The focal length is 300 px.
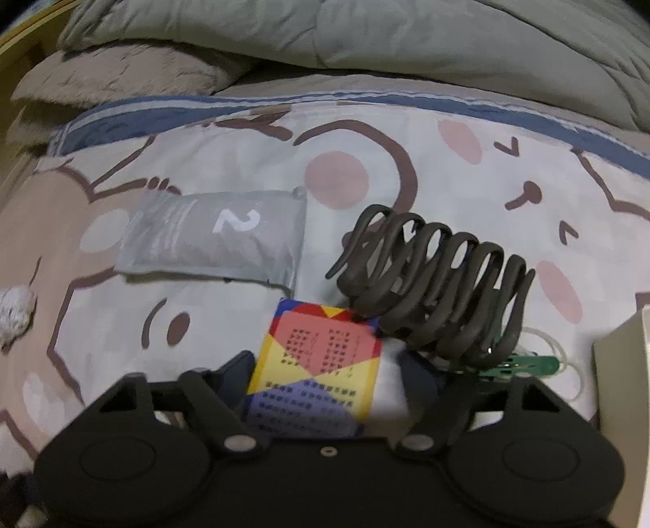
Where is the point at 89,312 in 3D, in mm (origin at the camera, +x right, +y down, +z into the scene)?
(-191, 24, 181)

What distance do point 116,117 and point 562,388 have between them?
50.5cm

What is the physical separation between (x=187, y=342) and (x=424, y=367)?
0.132m

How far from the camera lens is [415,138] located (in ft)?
0.653

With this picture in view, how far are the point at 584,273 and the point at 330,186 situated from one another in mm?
194

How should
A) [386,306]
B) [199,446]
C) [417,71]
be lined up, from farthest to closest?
[417,71]
[386,306]
[199,446]

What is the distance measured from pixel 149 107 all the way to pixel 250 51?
15.4 centimetres

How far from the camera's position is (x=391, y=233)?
0.143 m

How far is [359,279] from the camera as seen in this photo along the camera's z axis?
0.138 metres

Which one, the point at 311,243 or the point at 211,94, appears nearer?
the point at 311,243

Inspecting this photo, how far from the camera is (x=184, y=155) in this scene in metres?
0.235

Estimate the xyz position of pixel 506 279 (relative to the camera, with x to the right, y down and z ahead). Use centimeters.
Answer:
(7.8, -0.1, 11.8)

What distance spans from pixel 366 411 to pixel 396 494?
7.5 cm

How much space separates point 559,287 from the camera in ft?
0.517

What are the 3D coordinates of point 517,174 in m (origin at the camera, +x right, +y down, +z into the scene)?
(0.140, -0.081, 0.186)

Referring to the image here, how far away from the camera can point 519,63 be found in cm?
26.2

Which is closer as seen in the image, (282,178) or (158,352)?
(158,352)

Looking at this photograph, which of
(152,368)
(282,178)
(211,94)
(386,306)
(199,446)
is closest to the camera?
(199,446)

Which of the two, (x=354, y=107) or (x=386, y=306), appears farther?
(x=354, y=107)

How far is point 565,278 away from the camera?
160 millimetres

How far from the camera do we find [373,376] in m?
0.130

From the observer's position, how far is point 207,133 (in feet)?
0.787

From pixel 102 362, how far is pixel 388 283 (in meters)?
0.195
